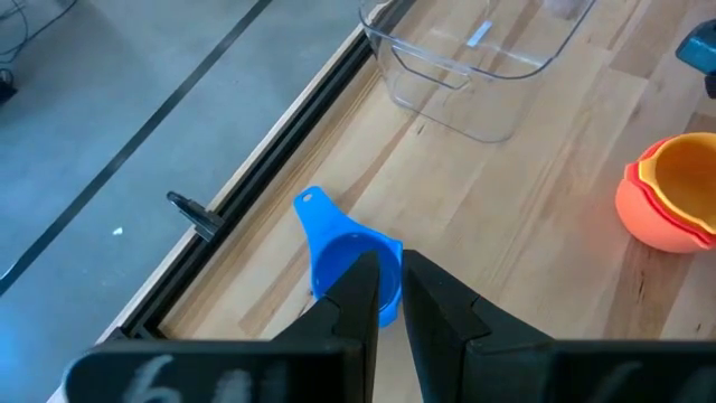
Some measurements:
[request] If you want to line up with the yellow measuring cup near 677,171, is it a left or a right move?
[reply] right
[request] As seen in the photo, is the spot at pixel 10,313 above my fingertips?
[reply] no
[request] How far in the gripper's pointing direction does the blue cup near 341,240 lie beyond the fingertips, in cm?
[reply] 18.1cm
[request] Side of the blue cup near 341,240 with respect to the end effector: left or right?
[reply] left
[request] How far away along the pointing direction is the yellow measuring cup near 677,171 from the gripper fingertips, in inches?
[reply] 6.6in
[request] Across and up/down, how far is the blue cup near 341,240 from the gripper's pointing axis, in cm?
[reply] left 2.6cm, then down 7.7cm
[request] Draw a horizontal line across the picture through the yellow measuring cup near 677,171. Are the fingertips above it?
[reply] no
